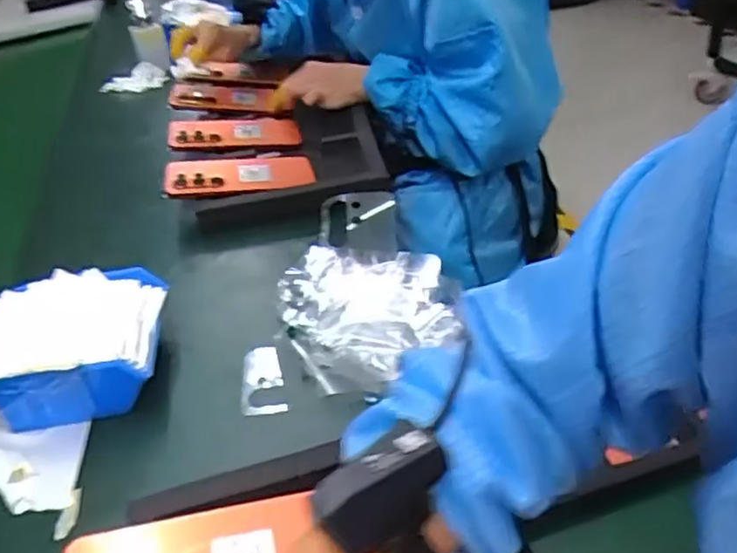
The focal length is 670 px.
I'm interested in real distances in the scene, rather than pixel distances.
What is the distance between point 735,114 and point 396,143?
0.72 m

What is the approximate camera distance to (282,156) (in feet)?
2.67

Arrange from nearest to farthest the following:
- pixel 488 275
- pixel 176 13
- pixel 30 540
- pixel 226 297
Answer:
pixel 30 540 → pixel 226 297 → pixel 488 275 → pixel 176 13

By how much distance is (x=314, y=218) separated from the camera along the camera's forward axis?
72.1 centimetres

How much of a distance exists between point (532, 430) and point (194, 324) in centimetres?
37.3

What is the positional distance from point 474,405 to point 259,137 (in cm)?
60.0

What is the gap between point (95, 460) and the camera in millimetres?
512

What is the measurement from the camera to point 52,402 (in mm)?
522

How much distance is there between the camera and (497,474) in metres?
0.34

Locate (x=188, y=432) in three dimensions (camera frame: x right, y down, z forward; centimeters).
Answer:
(-14.1, 12.2, 53.2)

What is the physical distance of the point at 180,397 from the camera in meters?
0.57

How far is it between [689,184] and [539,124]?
1.893 feet

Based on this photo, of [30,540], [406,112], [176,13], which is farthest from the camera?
[176,13]

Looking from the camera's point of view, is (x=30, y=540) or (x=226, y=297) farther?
(x=226, y=297)

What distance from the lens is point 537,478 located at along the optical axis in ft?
1.13

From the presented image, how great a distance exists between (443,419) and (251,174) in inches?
19.51

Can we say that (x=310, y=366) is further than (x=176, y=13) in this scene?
No

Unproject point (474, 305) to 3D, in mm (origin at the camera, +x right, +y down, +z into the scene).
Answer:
(60, 16, 383)

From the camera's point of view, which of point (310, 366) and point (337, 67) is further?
point (337, 67)

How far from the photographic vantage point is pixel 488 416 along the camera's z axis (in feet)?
1.13

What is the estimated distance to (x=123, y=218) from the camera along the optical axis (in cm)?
83.3

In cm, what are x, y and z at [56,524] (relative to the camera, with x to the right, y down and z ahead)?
(-21.7, 17.2, 47.3)

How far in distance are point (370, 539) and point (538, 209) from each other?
31.11 inches
